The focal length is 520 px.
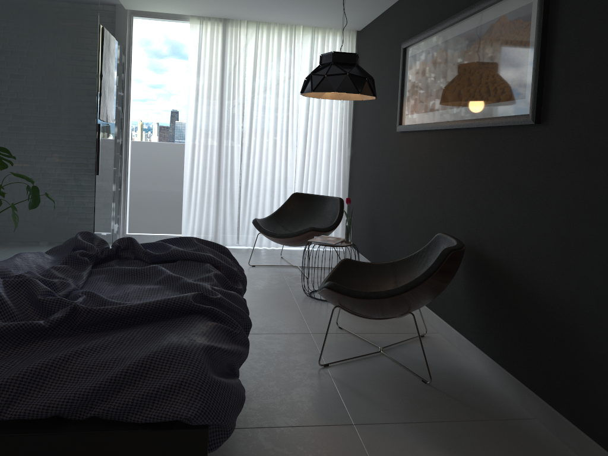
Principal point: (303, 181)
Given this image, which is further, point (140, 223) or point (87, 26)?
point (140, 223)

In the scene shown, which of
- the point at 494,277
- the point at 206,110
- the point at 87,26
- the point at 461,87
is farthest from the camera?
the point at 206,110

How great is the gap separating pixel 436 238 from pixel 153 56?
3.86 m

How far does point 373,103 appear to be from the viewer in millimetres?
5160

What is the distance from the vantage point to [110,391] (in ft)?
5.07

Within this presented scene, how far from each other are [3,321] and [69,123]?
2940 mm

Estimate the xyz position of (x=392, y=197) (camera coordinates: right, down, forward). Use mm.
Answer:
(758, 139, 4481)

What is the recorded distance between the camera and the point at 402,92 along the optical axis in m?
4.29

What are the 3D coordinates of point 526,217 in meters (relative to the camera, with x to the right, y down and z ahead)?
(1.07, 0.17, 2.53)

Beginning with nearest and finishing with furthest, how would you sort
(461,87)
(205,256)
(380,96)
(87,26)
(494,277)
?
(205,256)
(494,277)
(461,87)
(87,26)
(380,96)

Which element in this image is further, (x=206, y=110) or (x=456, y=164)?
(x=206, y=110)

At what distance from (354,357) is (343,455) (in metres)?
0.94

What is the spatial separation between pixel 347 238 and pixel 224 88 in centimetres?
249

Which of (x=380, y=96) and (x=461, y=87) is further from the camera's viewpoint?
(x=380, y=96)

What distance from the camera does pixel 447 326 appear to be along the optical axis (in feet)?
10.8

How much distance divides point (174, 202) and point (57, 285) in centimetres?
371

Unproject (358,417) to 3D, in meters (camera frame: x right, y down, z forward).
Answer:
(0.24, 1.04, 2.30)

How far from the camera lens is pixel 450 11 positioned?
348 centimetres

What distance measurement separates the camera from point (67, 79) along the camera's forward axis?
14.4 feet

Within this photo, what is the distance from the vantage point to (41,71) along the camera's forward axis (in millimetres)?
4349

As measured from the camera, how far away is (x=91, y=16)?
14.4 ft

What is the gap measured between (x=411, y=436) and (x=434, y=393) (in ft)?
1.47

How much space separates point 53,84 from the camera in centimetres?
437
